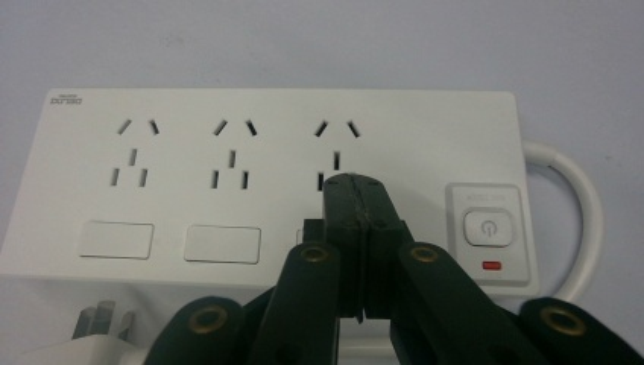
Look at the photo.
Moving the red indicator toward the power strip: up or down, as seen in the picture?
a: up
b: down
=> a
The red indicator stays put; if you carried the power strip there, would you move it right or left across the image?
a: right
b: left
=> a
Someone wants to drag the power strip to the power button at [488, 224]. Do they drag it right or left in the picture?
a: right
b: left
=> a
